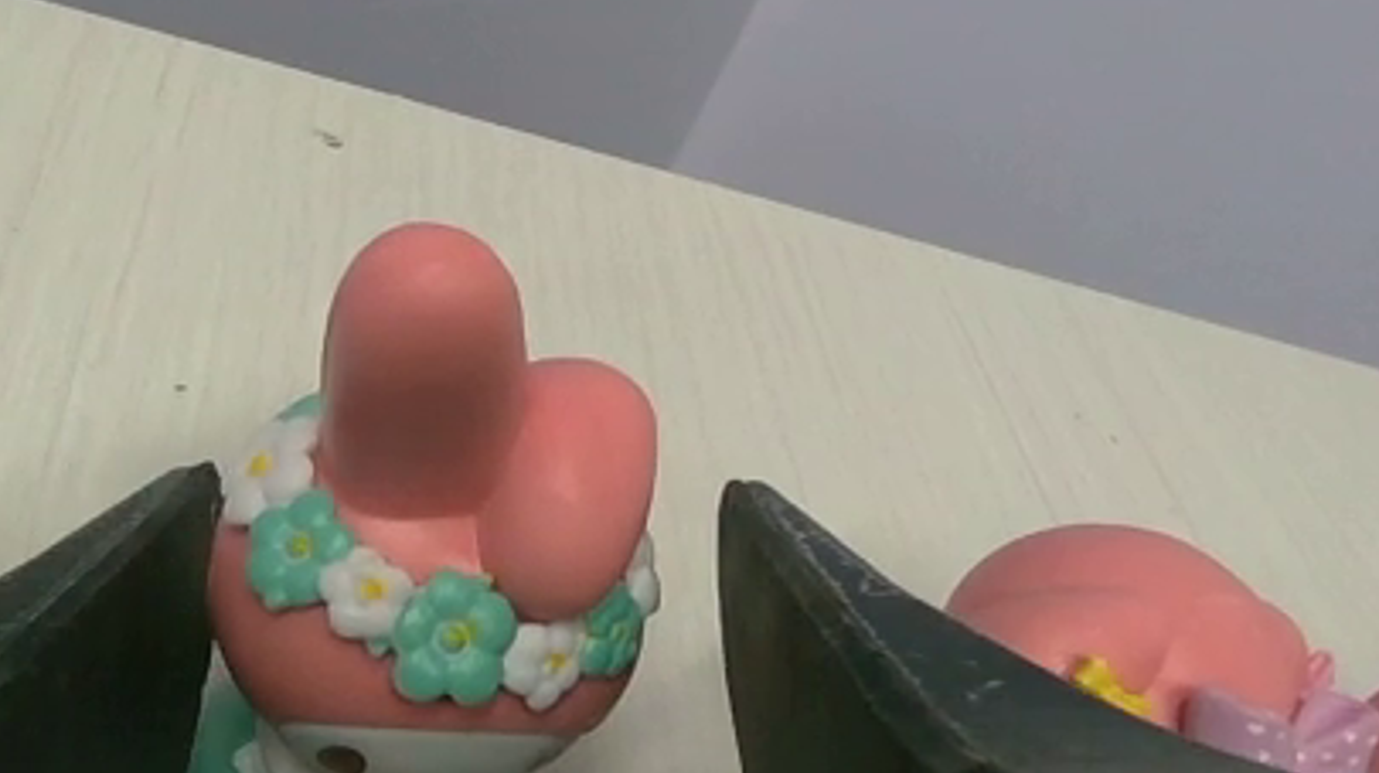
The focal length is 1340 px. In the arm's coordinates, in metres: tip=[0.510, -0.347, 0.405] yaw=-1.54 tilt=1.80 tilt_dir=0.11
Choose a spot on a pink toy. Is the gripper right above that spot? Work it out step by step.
Pink toy: at (430, 546)
Spot straight below the gripper: (389, 685)
Error right in the image ~ -0.008 m, after correcting for the viewing angle (in raw pixels, the point is right of the landing spot)
Error up in the image ~ -0.027 m, after correcting for the viewing angle (in raw pixels, the point is above the landing spot)
Image right, in the arm's axes = (cos(yaw), sin(yaw)) = (cos(-1.54), sin(-1.54)) = (0.031, -1.000)
Image up, in the arm's axes = (-sin(yaw), cos(yaw)) = (1.000, 0.031)
Move = error right * image right + error up * image up = -0.008 * (0.031, -1.000) + (-0.027) * (1.000, 0.031) = (-0.027, 0.007) m
Target = tip + move = (0.510, -0.347) + (-0.027, 0.007) = (0.483, -0.340) m
Distance to move = sqrt((-0.027)**2 + 0.007**2) = 0.028 m
Lined up (within 0.02 m)? 0.028 >= 0.02, so no
